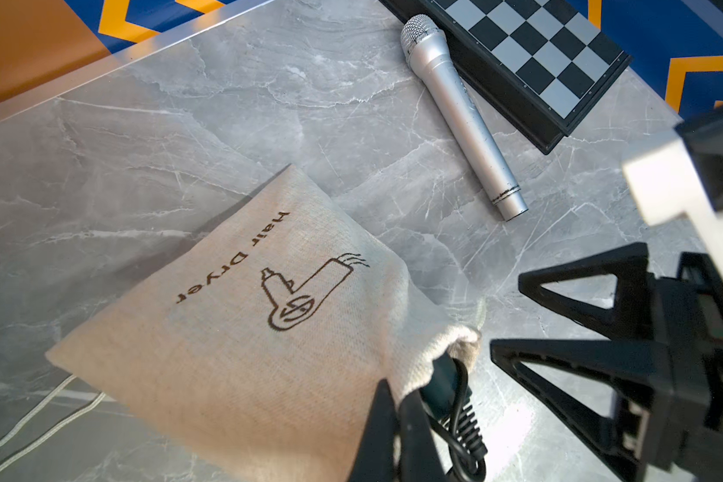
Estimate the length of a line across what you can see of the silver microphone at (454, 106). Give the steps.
True span ≈ 23.0 cm
Endpoints: (411, 18), (510, 219)
Span in the image = √((510 − 411)² + (219 − 18)²) = 224 px
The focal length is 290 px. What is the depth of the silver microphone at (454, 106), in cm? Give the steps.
Distance from the camera = focal length × true span ÷ span in the image = 290 × 23.0 ÷ 224 = 29.8 cm
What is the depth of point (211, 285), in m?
0.194
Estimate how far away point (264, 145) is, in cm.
30.2
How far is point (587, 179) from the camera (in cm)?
34.6
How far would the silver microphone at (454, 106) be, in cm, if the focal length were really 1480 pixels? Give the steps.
Distance from the camera = focal length × true span ÷ span in the image = 1480 × 23.0 ÷ 224 = 152.0 cm
